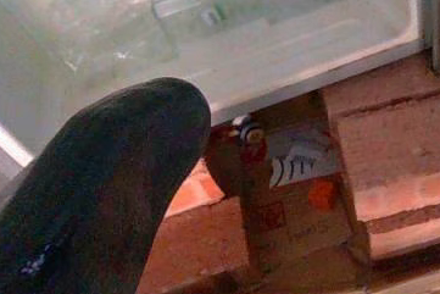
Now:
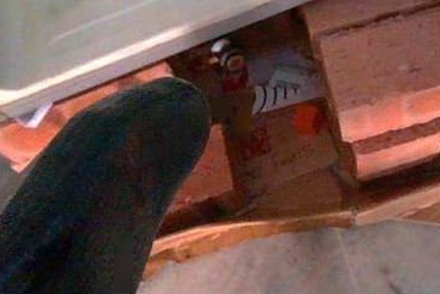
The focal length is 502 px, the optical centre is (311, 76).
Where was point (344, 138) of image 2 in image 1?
[358, 217]
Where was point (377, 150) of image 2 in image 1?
[390, 230]
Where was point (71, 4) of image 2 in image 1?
[108, 80]
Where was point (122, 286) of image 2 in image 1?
on the gripper
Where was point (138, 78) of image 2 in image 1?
hidden
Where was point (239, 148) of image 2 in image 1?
[255, 221]
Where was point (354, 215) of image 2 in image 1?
out of view
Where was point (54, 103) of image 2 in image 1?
hidden
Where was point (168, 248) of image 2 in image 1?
out of view
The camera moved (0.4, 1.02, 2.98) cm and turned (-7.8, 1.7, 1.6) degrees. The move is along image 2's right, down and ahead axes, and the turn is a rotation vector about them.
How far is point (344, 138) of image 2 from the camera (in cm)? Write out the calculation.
Match in image 1: (358, 217)
Lens distortion: small
Corrected for the turn = (358, 217) rotated by (7.8, -1.7, -1.6) degrees = (345, 144)
Disparity in y = 144 − 138 = 6 px, too small to triangulate
Estimated depth ≈ 45.9 cm
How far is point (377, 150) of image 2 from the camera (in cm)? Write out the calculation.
Match in image 1: (390, 230)
Lens distortion: small
Corrected for the turn = (390, 230) rotated by (7.8, -1.7, -1.6) degrees = (376, 155)
Disparity in y = 155 − 150 = 5 px, too small to triangulate
Estimated depth ≈ 47.0 cm
